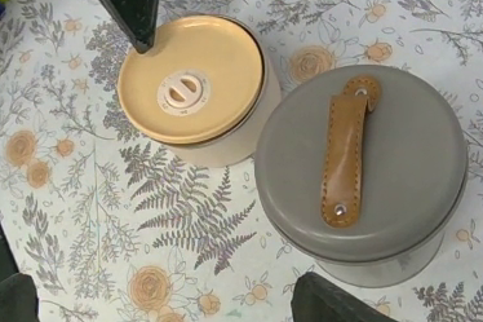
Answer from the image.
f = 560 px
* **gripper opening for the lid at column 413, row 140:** 103 millimetres
